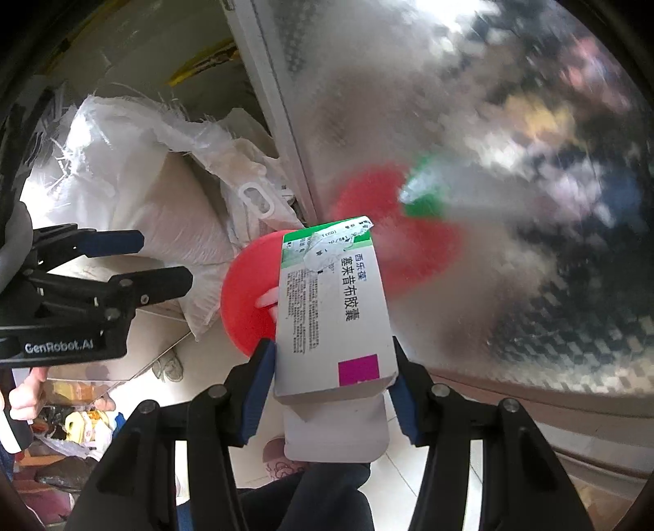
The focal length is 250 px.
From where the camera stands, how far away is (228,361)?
59.7 centimetres

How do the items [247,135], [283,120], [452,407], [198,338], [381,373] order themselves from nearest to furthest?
[452,407], [381,373], [283,120], [247,135], [198,338]

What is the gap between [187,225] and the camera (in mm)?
365

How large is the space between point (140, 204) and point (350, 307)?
319 mm

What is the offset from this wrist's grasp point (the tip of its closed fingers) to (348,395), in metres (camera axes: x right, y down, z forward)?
(0.007, 0.013, -0.032)

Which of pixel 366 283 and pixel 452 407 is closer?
pixel 452 407

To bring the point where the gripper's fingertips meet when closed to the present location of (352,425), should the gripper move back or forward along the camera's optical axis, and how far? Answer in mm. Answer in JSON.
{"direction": "back", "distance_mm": 30}

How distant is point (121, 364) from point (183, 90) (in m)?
0.66

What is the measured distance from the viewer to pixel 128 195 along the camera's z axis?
0.744 ft

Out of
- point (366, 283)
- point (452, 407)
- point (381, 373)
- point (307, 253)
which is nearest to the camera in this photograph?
point (452, 407)

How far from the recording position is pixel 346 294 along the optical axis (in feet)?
0.37

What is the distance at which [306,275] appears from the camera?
131 millimetres

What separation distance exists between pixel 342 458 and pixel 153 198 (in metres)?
0.36

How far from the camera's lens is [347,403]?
101 mm

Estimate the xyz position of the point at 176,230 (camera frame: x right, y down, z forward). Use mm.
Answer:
(-247, -79, 348)

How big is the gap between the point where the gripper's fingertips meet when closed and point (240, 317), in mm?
326

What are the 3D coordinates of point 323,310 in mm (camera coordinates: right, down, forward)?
(-2, 15, 114)

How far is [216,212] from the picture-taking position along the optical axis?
446 millimetres

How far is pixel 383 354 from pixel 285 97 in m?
0.21

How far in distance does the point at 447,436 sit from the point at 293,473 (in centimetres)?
57.4

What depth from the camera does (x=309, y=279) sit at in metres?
0.13

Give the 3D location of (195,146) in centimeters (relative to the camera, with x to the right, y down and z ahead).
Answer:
(-17.4, -17.4, 26.0)

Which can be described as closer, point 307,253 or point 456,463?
point 456,463

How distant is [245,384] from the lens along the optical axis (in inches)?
3.14

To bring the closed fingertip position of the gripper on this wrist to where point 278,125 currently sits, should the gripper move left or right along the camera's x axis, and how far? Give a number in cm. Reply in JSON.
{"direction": "left", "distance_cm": 5.1}

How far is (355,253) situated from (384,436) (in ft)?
0.30

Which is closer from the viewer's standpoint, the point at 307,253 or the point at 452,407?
the point at 452,407
